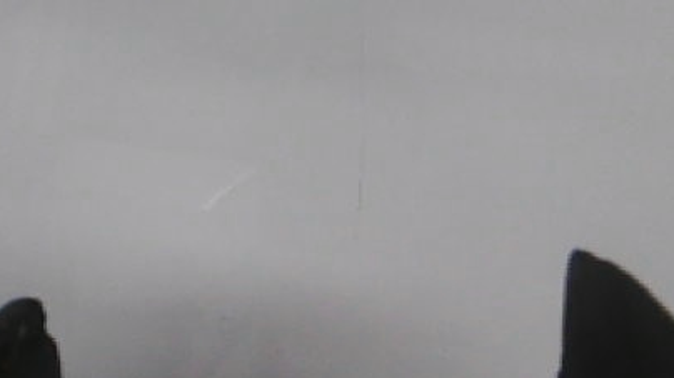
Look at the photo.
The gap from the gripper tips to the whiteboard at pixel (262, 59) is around 0.189 metres.
